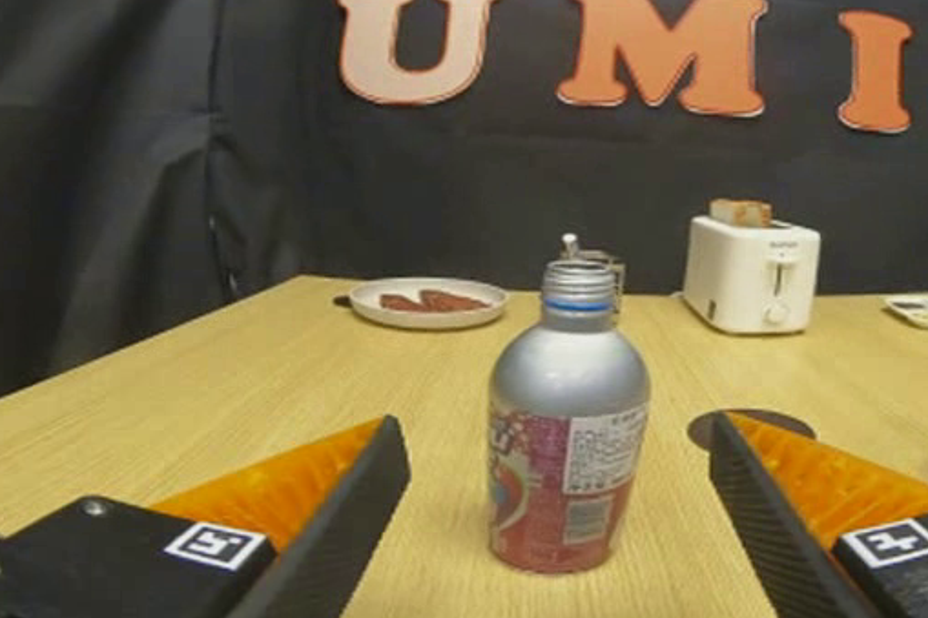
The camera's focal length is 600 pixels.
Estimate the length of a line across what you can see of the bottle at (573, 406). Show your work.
Actual size ≈ 6.5 cm
Opposite edges: (488, 403), (648, 410)
Size in the image = sqrt((648 - 488)^2 + (410 - 403)^2) = 160 px
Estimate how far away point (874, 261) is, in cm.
83.3
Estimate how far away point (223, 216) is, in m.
0.919
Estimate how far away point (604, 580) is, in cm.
22.6
